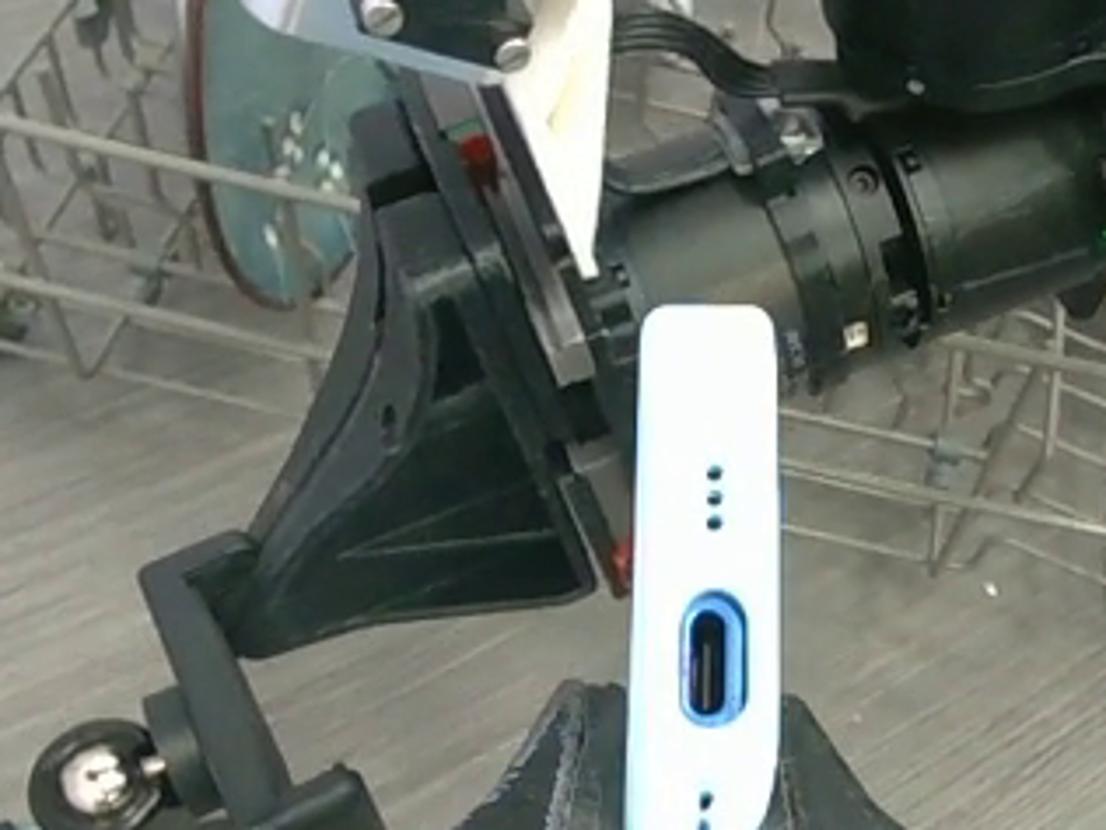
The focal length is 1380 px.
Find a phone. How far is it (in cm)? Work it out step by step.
Location: (705, 471)
Endpoints: (629, 732), (779, 738)
Size in the image = √((779 − 629)² + (738 − 732)²) = 150 px
True size ≈ 1.2 cm
Distance = focal length × true size ÷ size in the image = 1380 × 1.2 ÷ 150 = 11.0 cm
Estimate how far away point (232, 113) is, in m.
0.438
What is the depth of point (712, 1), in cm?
69.2
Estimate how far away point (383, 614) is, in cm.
29.9
